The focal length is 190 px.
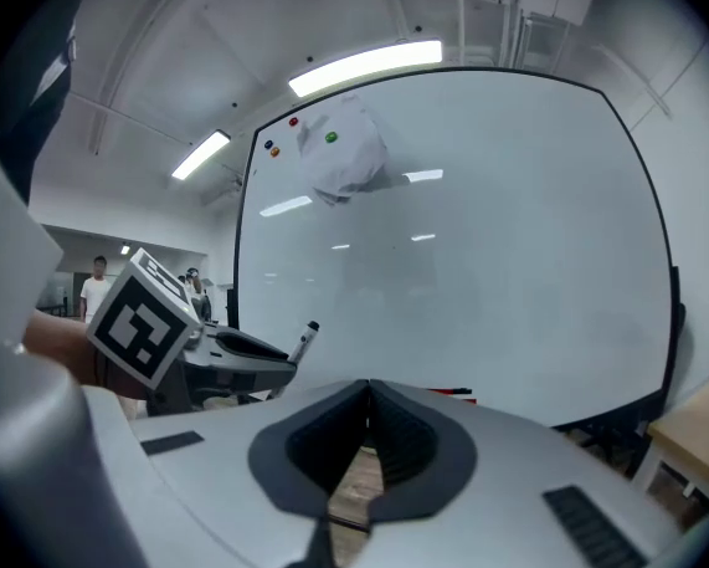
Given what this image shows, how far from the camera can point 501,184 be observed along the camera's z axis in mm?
271

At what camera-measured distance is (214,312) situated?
3.717 metres

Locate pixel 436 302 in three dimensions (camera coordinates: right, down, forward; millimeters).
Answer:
(142, 32, 307)

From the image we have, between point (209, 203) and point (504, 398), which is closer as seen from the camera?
point (504, 398)

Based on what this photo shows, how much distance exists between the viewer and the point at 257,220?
0.487 metres

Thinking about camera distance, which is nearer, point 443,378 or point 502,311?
point 502,311

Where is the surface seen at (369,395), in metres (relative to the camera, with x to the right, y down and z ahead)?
(0.008, 0.064, 0.097)

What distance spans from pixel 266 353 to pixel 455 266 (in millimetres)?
317

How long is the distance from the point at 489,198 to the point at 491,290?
0.171 meters

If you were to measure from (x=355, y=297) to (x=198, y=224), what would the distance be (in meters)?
4.612

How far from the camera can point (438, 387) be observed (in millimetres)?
292

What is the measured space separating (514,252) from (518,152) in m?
0.222

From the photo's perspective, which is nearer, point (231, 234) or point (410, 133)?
point (410, 133)

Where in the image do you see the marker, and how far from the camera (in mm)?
(304,339), 221 mm

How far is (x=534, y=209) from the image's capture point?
0.245 metres

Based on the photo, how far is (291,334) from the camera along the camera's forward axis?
1.370ft

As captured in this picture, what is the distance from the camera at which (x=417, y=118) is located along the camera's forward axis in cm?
33.7

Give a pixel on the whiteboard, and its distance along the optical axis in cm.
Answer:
[463, 245], 29.5 cm

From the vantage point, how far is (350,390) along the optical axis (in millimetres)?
91
